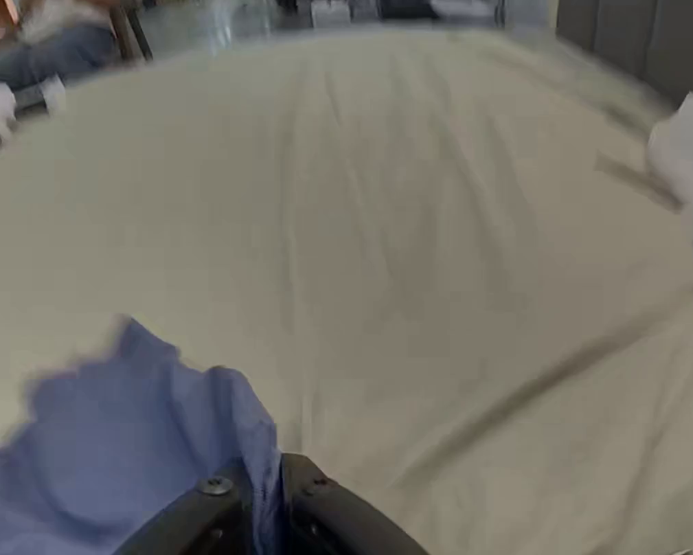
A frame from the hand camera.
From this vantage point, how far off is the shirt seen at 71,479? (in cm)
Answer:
Around 15.2 cm.
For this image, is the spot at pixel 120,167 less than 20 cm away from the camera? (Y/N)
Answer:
N.
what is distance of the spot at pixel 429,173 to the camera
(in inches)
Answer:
Around 13.9 in.
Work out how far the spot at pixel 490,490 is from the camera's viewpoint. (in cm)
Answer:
Around 17.2 cm.
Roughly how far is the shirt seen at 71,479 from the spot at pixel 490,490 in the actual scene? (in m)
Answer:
Around 0.219 m.
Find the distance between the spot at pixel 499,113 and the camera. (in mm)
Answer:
Around 444 mm.
